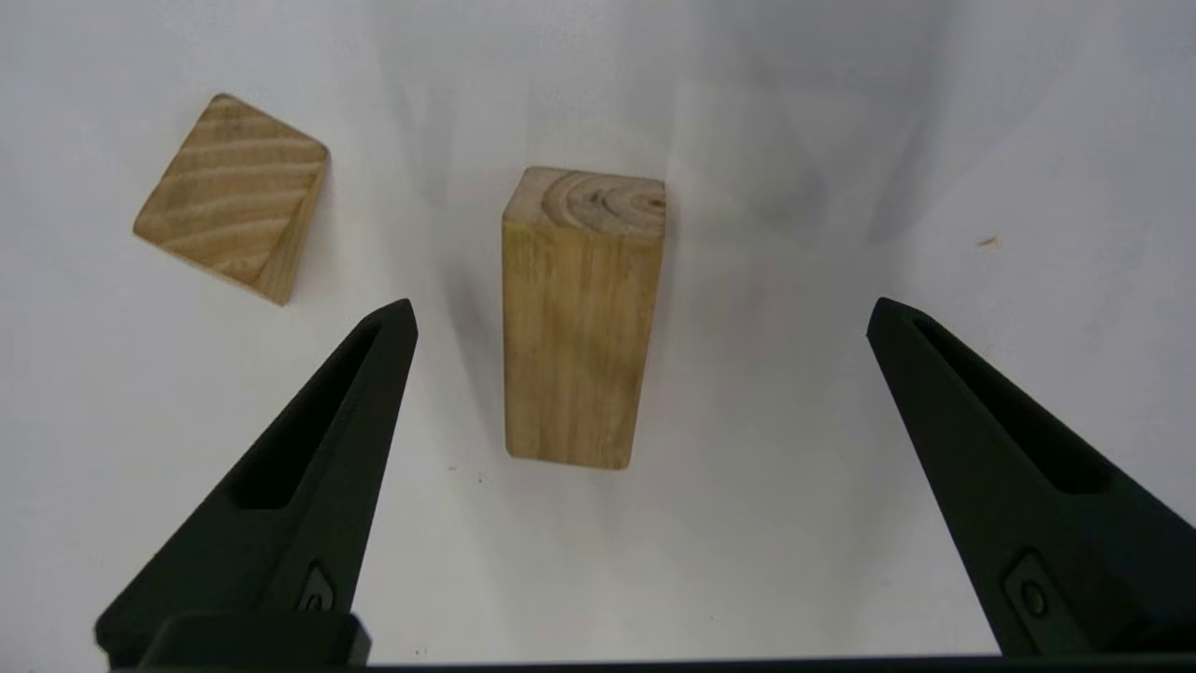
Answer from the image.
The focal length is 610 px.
closest between the worktop at pixel (794,467) and the arch block at pixel (579,319)	the arch block
the arch block at pixel (579,319) - width	29 mm
3D distance between the arch block at pixel (579,319) and the worktop at pixel (794,467)	97 mm
the arch block at pixel (579,319) span	64 mm
depth of the wedge at pixel (232,195)	124 mm
